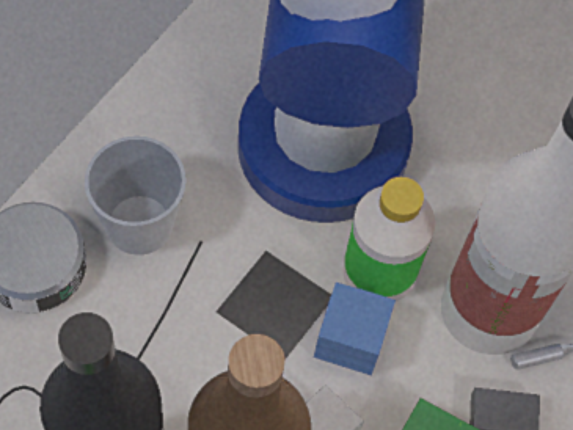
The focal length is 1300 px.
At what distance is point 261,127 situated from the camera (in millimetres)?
1061

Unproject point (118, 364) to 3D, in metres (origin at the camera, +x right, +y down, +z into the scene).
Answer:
(-0.095, 0.085, 0.731)

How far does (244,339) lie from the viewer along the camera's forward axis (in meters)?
0.695

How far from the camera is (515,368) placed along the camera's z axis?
1012 mm

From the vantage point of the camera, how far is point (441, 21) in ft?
3.804

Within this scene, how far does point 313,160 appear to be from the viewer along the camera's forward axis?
1032 millimetres

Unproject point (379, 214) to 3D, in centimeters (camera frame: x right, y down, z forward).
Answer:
(6.6, 0.0, 94.6)

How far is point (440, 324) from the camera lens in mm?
1032

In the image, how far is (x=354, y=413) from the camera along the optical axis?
0.954m

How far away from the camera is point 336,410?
3.130ft

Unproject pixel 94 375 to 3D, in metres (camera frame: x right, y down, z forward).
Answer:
(-0.105, 0.088, 0.703)

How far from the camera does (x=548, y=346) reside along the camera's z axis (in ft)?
3.340
